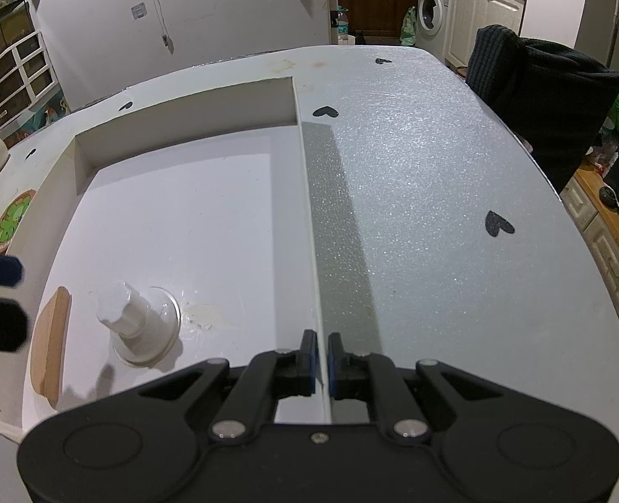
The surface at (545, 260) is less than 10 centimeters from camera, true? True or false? False.
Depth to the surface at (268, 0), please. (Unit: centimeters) Approximately 77.4 centimeters.
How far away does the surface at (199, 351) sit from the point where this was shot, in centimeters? Close to 16.7 centimeters.
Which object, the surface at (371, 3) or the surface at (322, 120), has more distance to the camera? The surface at (371, 3) is further.
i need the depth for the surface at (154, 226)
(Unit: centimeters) 23.0 centimeters or so.
